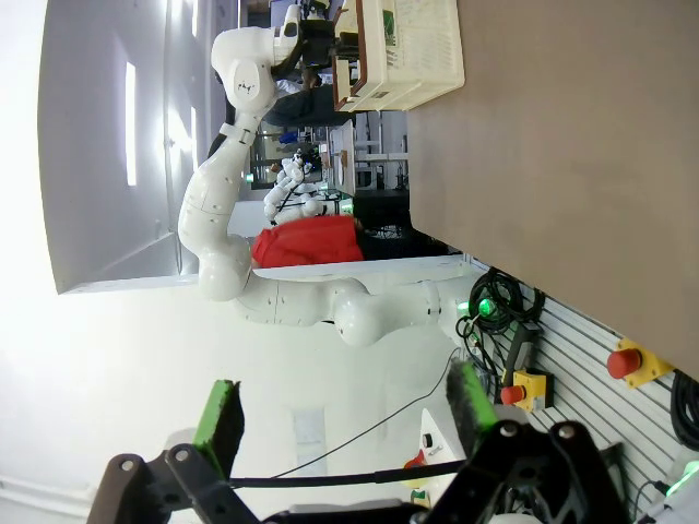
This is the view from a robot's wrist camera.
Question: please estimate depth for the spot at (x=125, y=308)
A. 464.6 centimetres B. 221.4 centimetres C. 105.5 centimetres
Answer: C

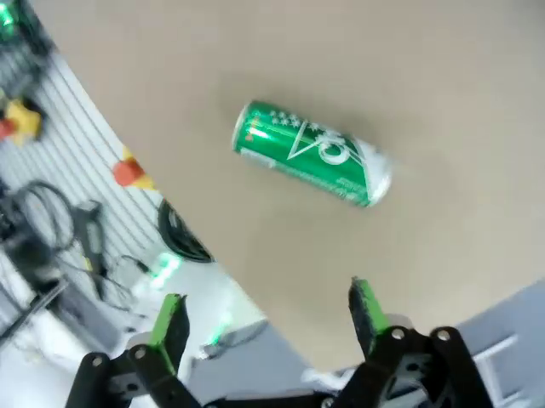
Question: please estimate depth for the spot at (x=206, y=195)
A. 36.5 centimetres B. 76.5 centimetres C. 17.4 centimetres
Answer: A

